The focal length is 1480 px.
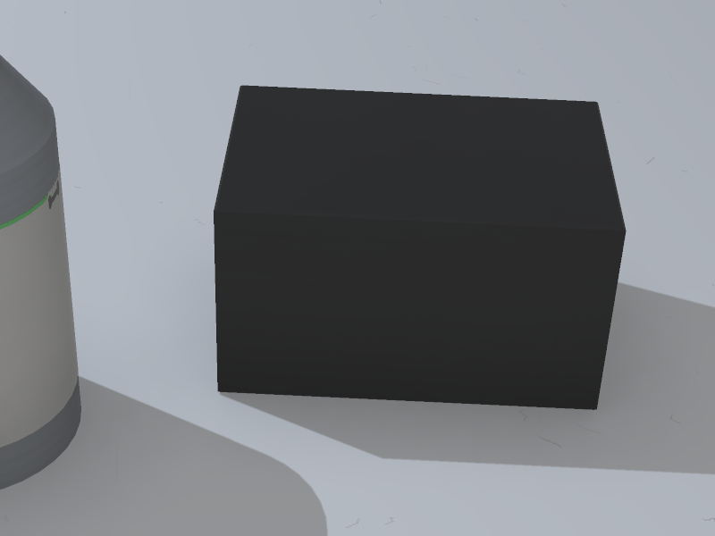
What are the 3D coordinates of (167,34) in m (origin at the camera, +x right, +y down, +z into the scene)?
(-0.084, -0.104, 0.658)

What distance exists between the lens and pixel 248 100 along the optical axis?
468 mm

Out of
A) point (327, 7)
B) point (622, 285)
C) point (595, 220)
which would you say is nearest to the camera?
point (595, 220)

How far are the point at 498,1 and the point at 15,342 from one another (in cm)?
37.6

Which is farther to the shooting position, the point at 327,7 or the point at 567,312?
the point at 327,7

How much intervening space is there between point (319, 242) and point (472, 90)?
0.223m

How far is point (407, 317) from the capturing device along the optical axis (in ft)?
1.422

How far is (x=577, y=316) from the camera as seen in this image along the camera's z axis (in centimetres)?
43.1

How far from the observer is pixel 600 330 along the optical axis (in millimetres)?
434

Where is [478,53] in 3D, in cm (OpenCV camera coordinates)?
(5.3, -9.5, 65.4)

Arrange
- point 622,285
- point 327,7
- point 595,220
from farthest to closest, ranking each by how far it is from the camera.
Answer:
point 327,7 → point 622,285 → point 595,220

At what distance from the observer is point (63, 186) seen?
1.799ft

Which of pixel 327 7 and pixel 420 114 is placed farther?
pixel 327 7

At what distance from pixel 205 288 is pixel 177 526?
113 millimetres

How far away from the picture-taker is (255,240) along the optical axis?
0.420 meters

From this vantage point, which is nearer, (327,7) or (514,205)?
(514,205)

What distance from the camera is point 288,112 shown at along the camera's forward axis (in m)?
0.463

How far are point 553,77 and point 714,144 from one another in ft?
0.263

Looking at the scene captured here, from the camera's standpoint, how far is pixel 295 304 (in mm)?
432

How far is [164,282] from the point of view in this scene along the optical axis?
0.499 meters

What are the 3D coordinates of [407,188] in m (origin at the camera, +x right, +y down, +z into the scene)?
(0.014, -0.023, 0.427)

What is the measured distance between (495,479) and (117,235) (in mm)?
174

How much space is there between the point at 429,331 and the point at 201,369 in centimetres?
7.5
